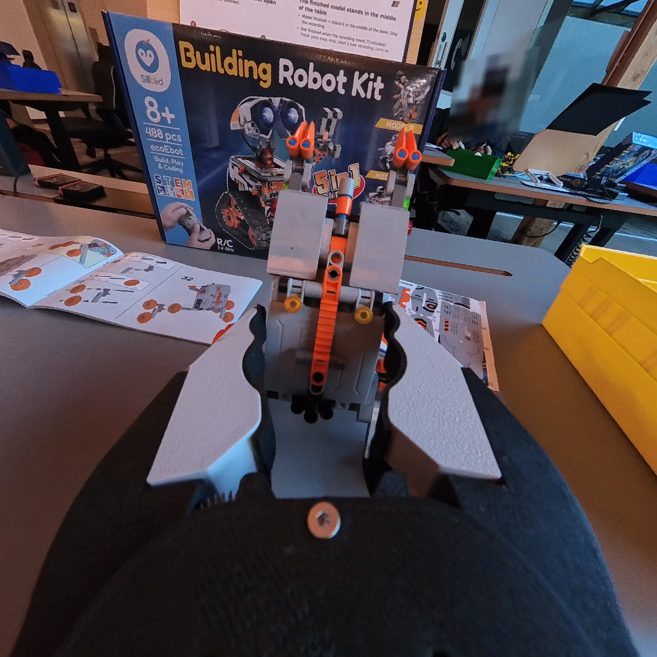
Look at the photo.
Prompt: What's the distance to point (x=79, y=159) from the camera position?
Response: 289.5 centimetres

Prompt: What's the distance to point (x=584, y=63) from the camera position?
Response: 298.1 centimetres

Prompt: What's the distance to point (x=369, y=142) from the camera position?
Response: 29.5 centimetres

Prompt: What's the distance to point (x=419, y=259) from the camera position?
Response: 47.3 centimetres

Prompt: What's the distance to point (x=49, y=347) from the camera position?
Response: 22.8 centimetres

